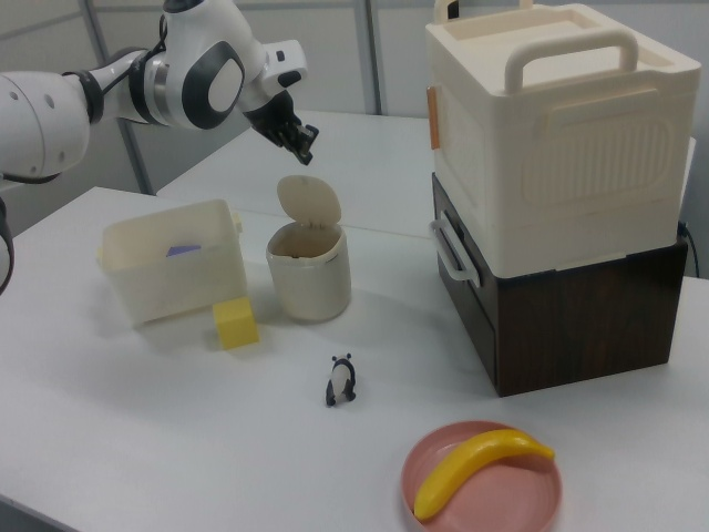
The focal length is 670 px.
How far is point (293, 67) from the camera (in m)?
0.936
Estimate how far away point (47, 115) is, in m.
0.647
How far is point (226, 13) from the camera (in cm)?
84.9
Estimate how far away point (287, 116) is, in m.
1.009
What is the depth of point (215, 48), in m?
0.845
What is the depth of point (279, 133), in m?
1.042
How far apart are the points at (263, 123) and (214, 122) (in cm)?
14.4
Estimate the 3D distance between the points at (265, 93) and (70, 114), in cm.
33.4
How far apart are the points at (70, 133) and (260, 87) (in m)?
0.329
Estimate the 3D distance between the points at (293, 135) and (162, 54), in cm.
24.8
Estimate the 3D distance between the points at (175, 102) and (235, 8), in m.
0.151
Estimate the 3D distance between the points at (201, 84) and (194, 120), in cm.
4.6
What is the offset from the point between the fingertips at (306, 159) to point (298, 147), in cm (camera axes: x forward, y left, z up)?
-5.1, 0.9, 1.0
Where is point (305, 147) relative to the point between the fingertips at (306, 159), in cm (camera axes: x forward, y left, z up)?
-7.6, -0.4, 0.5
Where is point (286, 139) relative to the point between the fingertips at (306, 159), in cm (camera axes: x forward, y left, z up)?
-8.2, 2.5, 1.8
